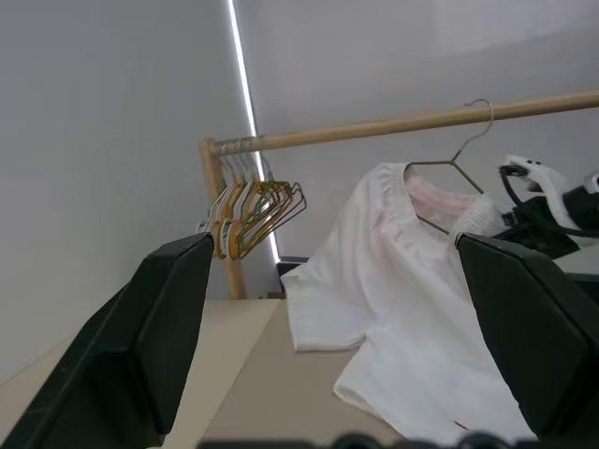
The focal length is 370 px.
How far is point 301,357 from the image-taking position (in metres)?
0.538

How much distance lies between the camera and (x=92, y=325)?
0.211ft

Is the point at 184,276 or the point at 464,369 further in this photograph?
the point at 464,369

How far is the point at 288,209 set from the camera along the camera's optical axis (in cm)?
82.6

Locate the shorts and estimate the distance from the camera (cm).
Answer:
[401,271], 52.0 cm

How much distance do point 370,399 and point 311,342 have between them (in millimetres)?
146

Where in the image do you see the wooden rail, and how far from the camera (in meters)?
(394, 124), 0.641 meters

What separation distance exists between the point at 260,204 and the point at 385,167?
0.833 feet

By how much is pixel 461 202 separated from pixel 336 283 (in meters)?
0.234

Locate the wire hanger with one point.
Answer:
(448, 173)

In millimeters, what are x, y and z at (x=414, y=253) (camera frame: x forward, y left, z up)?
(503, -159, -40)

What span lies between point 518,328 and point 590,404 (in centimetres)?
1.8

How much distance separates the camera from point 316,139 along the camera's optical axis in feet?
2.209

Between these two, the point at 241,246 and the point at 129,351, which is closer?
the point at 129,351

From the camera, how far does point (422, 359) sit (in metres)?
0.484

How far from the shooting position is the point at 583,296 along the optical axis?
0.067 m

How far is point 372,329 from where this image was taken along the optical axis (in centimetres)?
56.1

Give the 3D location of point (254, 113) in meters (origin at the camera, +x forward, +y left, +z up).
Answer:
(1.366, 0.162, 0.414)

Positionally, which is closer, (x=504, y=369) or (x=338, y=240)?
(x=504, y=369)

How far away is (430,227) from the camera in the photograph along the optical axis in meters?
0.511
